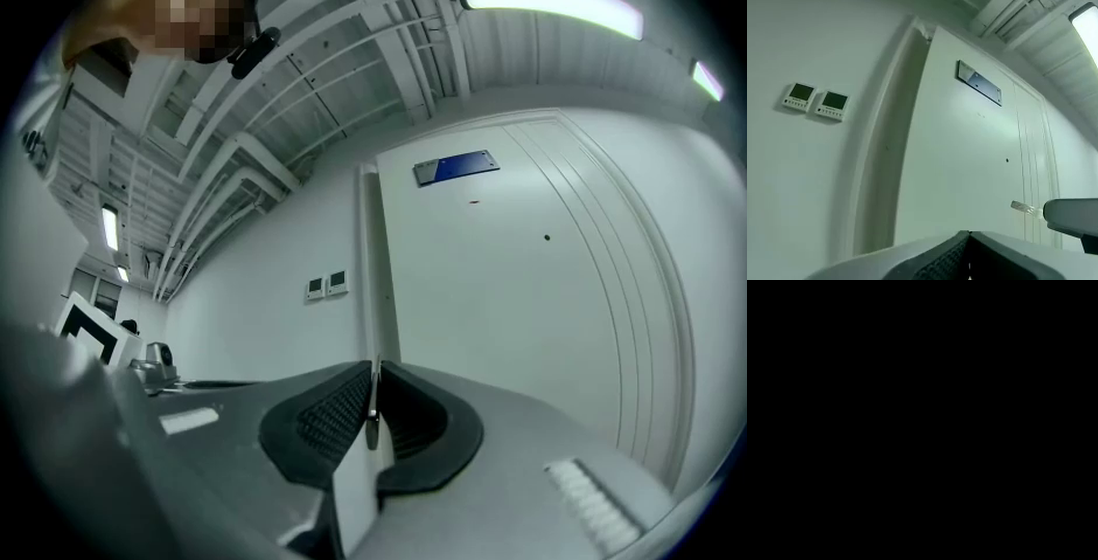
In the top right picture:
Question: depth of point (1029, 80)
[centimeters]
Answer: 105.1 cm

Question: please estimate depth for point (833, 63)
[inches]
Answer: 19.2 in

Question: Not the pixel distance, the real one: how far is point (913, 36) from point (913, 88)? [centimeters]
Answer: 28.9 cm

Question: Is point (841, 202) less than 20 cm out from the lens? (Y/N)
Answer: N

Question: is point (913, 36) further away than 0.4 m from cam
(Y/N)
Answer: Y

